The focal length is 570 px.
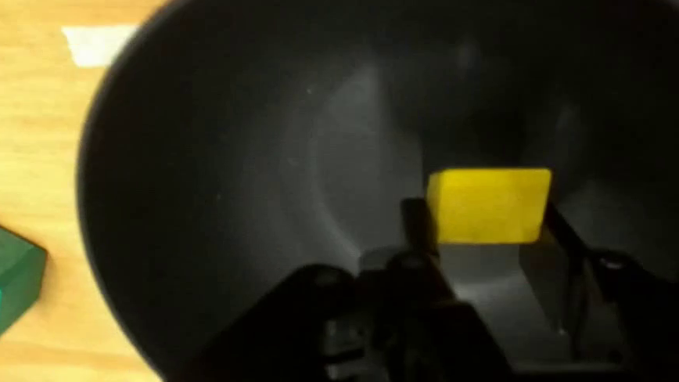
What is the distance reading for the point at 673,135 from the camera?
0.139m

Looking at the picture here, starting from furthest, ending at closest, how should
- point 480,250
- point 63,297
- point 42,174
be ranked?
1. point 63,297
2. point 42,174
3. point 480,250

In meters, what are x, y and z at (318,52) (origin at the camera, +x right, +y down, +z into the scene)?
(-0.005, -0.038, 0.157)

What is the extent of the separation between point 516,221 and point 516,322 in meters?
0.060

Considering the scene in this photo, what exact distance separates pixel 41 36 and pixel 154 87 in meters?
0.089

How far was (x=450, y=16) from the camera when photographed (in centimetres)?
14.4

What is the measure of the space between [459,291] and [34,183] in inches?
6.87

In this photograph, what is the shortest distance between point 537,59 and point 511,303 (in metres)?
0.086

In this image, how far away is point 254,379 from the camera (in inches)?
3.60

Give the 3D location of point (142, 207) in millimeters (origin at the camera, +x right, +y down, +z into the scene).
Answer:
(-54, 4, 162)

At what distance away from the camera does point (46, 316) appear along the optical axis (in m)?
0.290

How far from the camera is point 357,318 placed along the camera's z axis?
0.117 metres

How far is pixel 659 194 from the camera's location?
0.151m

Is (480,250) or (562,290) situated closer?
(562,290)

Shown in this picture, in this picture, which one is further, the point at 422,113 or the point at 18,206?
the point at 18,206

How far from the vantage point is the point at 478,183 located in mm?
139

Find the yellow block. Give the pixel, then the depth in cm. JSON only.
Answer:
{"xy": [492, 207], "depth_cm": 14.1}

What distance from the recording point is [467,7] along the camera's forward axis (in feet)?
0.458

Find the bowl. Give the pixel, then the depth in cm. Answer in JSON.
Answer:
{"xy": [207, 133], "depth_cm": 16.3}
